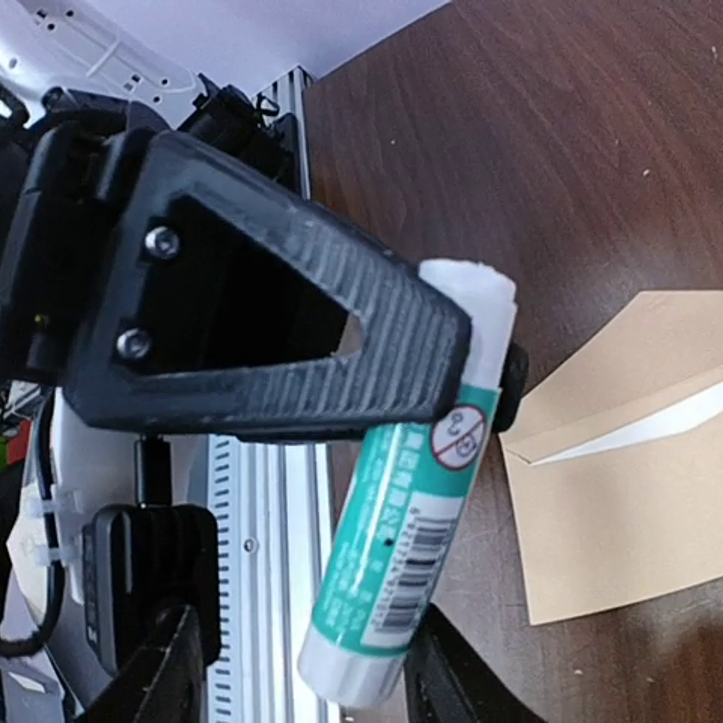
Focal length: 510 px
Of the right or left border of the picture, which does the envelope sit away from?
left

To group a napkin with the envelope, which side of the photo, right or left, should it be placed on?
right

